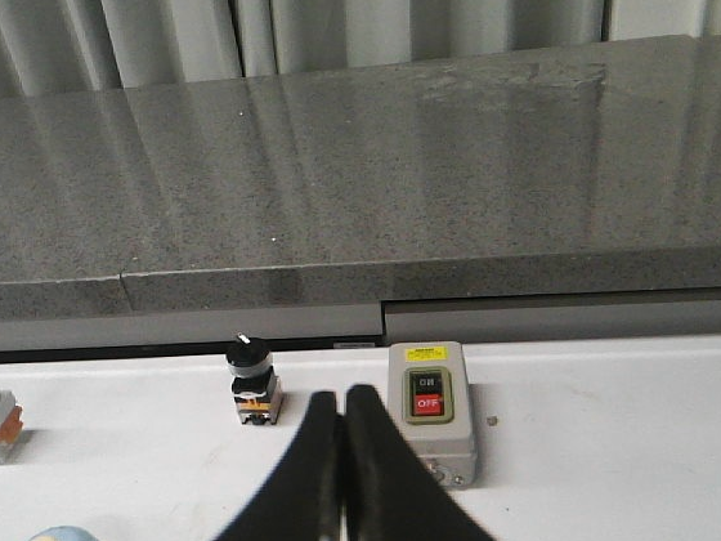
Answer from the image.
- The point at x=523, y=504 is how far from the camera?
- 428 mm
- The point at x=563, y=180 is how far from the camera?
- 609 mm
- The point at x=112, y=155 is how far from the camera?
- 806 mm
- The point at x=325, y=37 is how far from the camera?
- 1061 mm
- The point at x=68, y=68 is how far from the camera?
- 1108 mm
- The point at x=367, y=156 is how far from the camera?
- 713 mm
